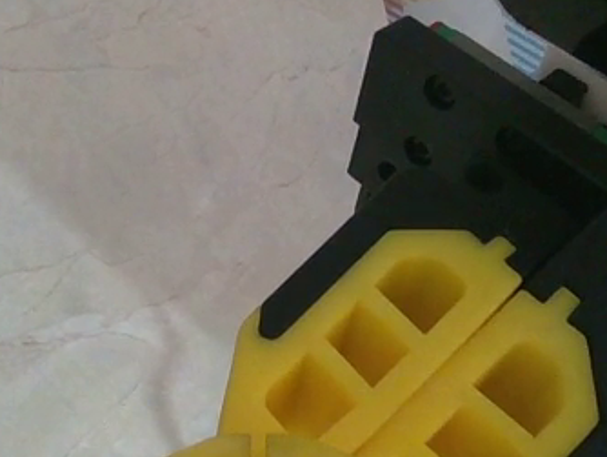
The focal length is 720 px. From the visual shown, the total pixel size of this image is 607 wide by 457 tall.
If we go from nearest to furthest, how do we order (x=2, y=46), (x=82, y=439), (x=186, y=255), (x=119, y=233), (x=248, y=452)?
(x=248, y=452) → (x=2, y=46) → (x=82, y=439) → (x=119, y=233) → (x=186, y=255)

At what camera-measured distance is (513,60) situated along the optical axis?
2.190 ft

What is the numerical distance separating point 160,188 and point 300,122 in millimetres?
152

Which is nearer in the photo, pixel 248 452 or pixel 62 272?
pixel 248 452

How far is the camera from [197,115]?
15.22 inches

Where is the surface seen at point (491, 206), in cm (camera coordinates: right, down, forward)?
(3.0, -0.4, 11.6)

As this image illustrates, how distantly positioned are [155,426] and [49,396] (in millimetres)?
68

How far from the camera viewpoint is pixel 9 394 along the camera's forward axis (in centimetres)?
27.5

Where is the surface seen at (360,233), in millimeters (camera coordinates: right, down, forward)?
(9, 1, 113)

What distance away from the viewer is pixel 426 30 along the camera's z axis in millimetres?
133

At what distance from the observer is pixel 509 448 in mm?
99

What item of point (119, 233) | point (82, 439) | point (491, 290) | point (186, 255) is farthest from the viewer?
point (186, 255)

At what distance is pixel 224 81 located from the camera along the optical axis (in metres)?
0.41

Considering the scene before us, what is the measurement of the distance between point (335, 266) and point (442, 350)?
20 millimetres

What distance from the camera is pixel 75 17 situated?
316mm

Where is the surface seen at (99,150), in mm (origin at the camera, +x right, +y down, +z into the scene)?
(-94, -36, 323)

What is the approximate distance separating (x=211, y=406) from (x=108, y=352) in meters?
0.08

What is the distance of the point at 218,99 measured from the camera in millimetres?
406

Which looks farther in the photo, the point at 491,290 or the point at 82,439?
the point at 82,439

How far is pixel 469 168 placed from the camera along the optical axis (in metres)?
0.13

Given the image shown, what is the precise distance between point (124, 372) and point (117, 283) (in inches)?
1.63

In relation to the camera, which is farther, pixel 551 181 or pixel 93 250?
pixel 93 250

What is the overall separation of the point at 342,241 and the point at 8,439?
0.22m
